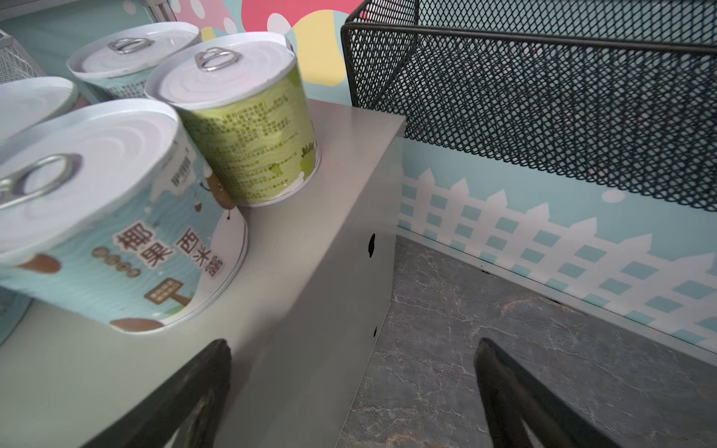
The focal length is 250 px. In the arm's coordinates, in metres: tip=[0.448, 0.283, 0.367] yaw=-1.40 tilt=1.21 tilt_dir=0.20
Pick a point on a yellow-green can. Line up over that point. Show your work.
Yellow-green can: at (230, 83)
Where the gripper would land: (368, 430)
Gap right in the picture ≈ -0.052 m
Gap up in the picture ≈ 0.094 m
Picture right, in the arm's axes = (cos(yaw), sin(yaw)) = (cos(-1.40), sin(-1.40)) = (0.170, -0.985)
Picture up, in the arm's axes = (-sin(yaw), cos(yaw)) = (0.985, 0.170)
Move = gap right × picture right + gap up × picture up = -0.052 × (0.170, -0.985) + 0.094 × (0.985, 0.170) = (0.084, 0.067) m
New position = tip + move = (0.448, 0.283) + (0.084, 0.067) = (0.532, 0.350) m
Length of the move = √(0.084² + 0.067²) = 0.107 m
Lined up before moving (within 0.02 m)? 0.107 ≥ 0.02, so no
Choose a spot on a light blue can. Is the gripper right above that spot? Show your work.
Light blue can: at (125, 245)
Where the gripper would land: (368, 430)
Gap right in the picture ≈ -0.067 m
Gap up in the picture ≈ 0.021 m
Picture right, in the arm's axes = (cos(yaw), sin(yaw)) = (cos(-1.40), sin(-1.40)) = (0.170, -0.985)
Picture up, in the arm's axes = (-sin(yaw), cos(yaw)) = (0.985, 0.170)
Move = gap right × picture right + gap up × picture up = -0.067 × (0.170, -0.985) + 0.021 × (0.985, 0.170) = (0.009, 0.070) m
New position = tip + move = (0.448, 0.283) + (0.009, 0.070) = (0.457, 0.353) m
Length of the move = √(0.009² + 0.070²) = 0.071 m
Lined up (within 0.02 m)? 0.071 ≥ 0.02, so no
